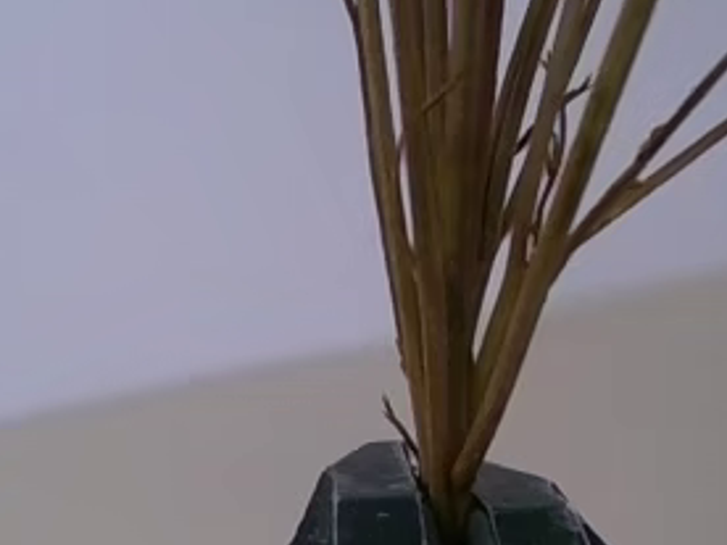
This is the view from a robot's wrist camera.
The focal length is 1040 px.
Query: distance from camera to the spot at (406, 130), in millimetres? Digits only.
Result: 87
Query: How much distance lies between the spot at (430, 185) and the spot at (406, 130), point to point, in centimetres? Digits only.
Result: 0.5
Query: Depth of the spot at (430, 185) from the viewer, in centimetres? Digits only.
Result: 8.6
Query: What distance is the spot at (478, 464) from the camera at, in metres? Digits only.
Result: 0.087
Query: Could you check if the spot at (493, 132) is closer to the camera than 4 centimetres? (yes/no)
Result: no
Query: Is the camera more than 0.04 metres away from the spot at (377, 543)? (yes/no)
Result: yes
